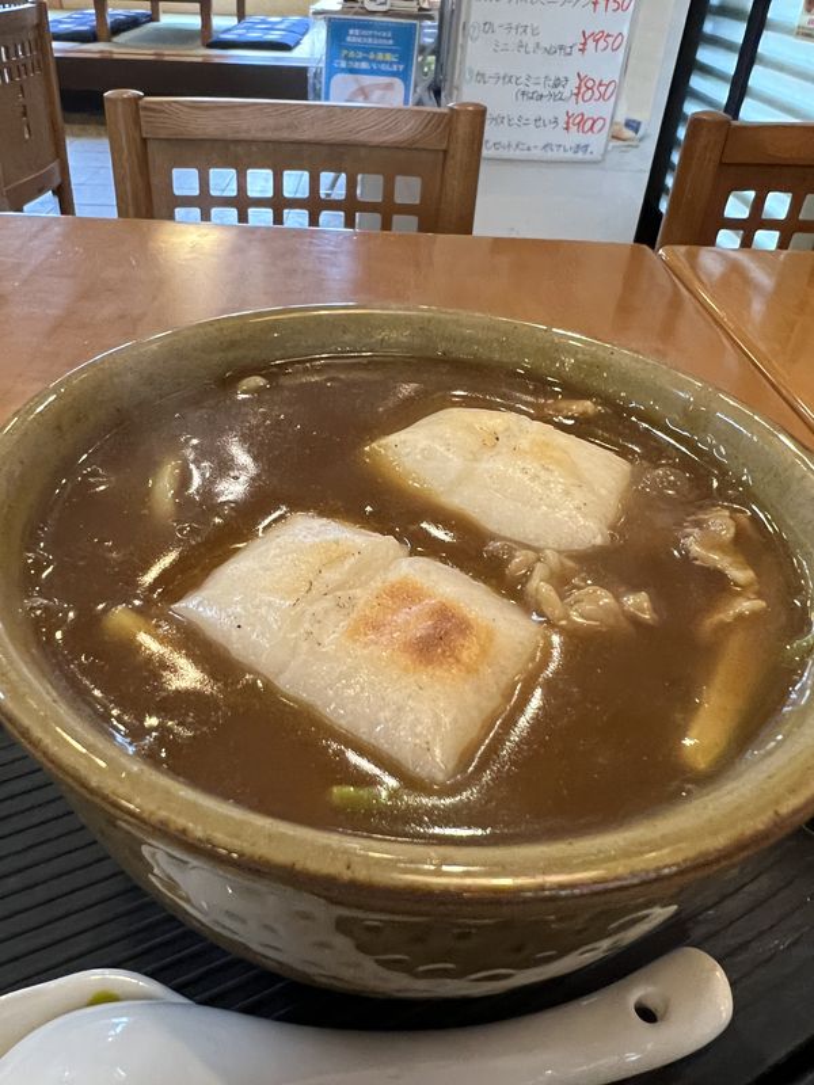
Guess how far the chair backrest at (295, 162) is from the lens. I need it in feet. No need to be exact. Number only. 5
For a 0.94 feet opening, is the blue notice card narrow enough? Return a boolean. true
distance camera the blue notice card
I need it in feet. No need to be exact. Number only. 8
